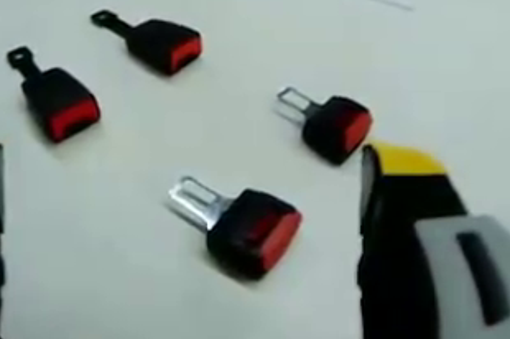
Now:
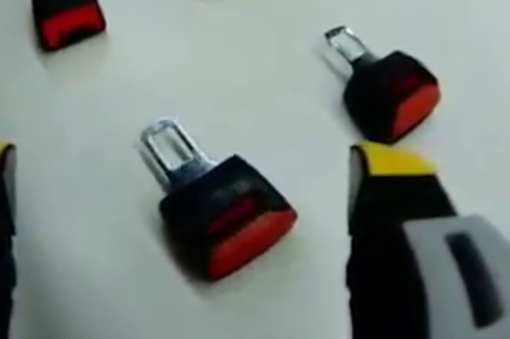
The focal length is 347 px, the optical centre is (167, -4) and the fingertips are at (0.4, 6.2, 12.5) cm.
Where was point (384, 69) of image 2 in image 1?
[327, 112]
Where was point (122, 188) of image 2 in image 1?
[162, 235]
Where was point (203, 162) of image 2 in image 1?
[224, 198]
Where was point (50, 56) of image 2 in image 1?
[58, 147]
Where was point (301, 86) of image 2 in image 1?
[269, 136]
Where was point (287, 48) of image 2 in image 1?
[248, 111]
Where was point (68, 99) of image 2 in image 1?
[89, 179]
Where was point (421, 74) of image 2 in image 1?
[356, 109]
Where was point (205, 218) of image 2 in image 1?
[244, 232]
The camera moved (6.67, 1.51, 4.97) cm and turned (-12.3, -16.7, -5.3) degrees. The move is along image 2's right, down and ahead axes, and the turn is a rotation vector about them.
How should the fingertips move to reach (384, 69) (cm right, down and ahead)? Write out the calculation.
In image 1: (327, 112)
Lens distortion: too large to triangulate
Estimated depth ≈ 16.4 cm
Right of the camera ≈ 12.1 cm
Down from the camera ≈ 4.1 cm
Offset = (right, down, depth) - fingertips = (12.1, 4.1, 16.4) - (0.4, 6.2, 12.5) = (11.7, -2.1, 3.9) cm
Is that point where the fingertips would close? no
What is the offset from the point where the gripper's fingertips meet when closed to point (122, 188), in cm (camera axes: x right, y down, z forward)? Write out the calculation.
In image 1: (162, 235)
Lens distortion: large, but it has little effect on this depth
With the camera's turn undone = (162, 235) rotated by (12.3, 16.7, 5.3) degrees = (243, 146)
Shift in x = 243 - 122 = 121 px
Pixels from centre = 243 - 167 = 76 px
Depth = (focal length * move right - pixels from centre * move ahead) / shift = (347 * 6.67 - 76 * 4.97) / 121 = (2314.49 - 377.72) / 121 = 1936.77 / 121 = 16.0 cm
Right of the camera ≈ -2.3 cm
Down from the camera ≈ 10.0 cm
Offset = (right, down, depth) - fingertips = (-2.3, 10.0, 16.0) - (0.4, 6.2, 12.5) = (-2.7, 3.8, 3.5) cm
Is that point where the fingertips would close? no
